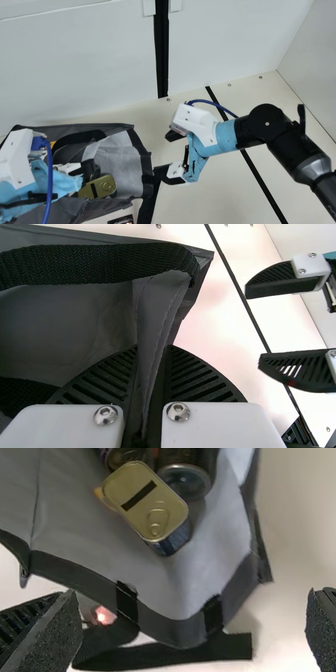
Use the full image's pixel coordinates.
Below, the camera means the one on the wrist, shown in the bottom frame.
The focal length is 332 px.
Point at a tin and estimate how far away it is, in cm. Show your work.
Position in the image: (147, 502)
Opposite edges: (112, 472), (185, 542)
Span in the image = √((185 − 112)² + (542 − 472)²) = 101 px
True span ≈ 11.0 cm
Distance = focal length × true span / span in the image = 332 × 11.0 / 101 = 36.2 cm
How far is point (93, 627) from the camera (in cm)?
27.4
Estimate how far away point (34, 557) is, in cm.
23.3
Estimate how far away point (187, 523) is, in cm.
33.6
